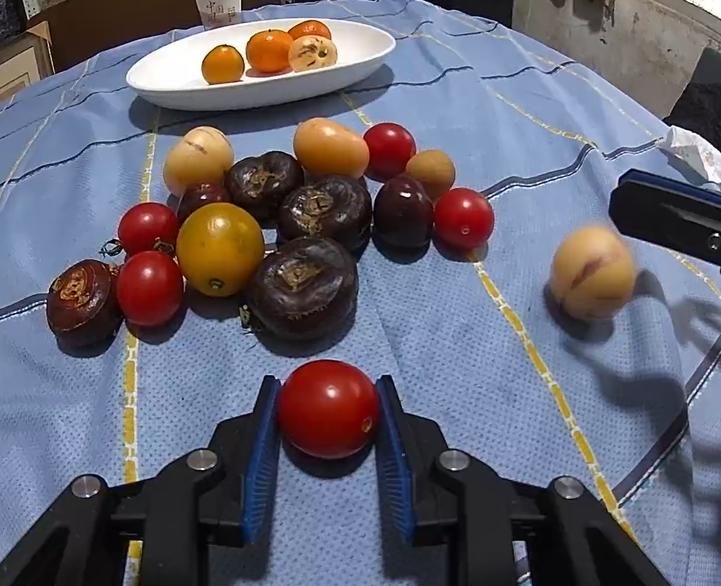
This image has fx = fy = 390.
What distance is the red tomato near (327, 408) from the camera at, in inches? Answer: 3.9
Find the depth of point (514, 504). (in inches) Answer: 2.7
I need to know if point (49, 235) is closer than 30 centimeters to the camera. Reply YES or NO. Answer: YES
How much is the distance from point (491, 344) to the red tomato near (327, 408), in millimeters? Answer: 78
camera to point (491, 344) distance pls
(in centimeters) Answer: 14.7
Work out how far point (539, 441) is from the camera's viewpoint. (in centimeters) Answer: 12.0
